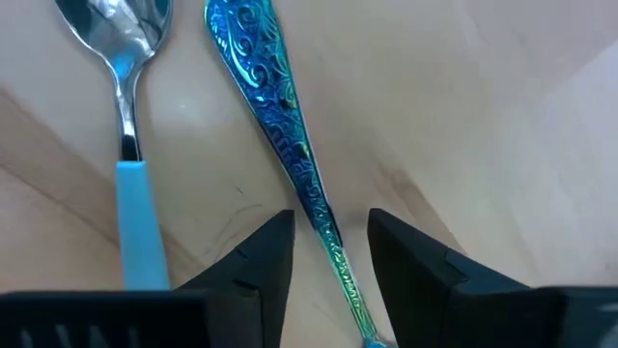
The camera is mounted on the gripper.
### The iridescent blue-purple embossed spoon at 281,136 is the target. Which way does the pale teal handle at 142,227 have to move in the image to reach it, right or left?
Right

### To get the pale teal handle at 142,227 to the iridescent blue-purple embossed spoon at 281,136, which way does it have to go in the frame: down or up?
Up

